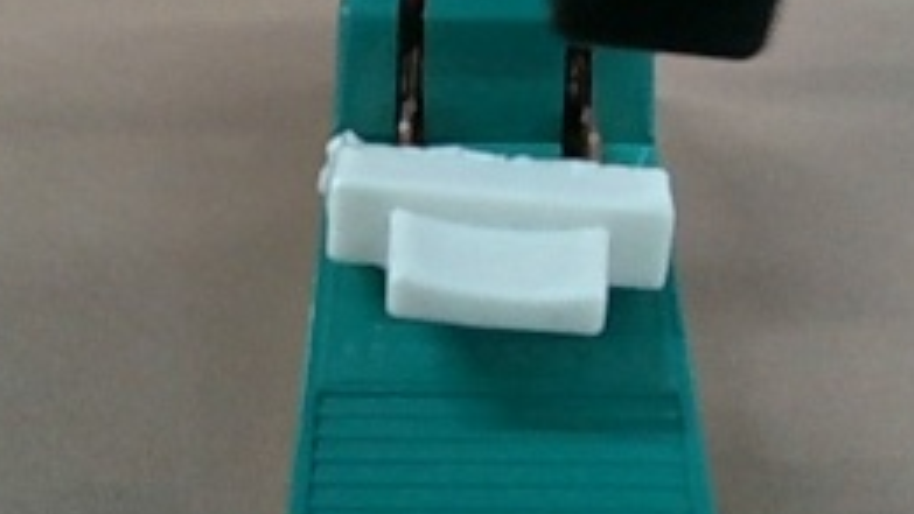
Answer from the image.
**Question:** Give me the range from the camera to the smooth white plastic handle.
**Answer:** Looks like 14.3 cm.

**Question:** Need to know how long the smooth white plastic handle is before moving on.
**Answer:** It's about 3.7 cm long.

